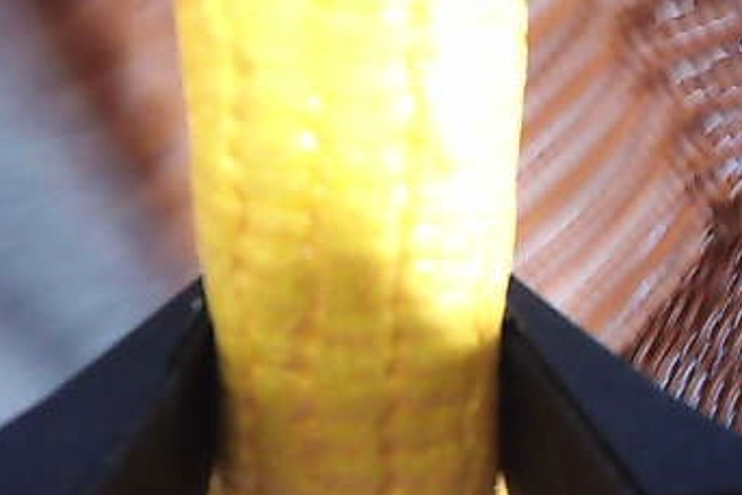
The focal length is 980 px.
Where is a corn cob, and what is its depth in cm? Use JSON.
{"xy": [351, 169], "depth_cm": 9.9}
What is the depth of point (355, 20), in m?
0.095
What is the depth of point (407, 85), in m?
0.098
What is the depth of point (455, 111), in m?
0.101
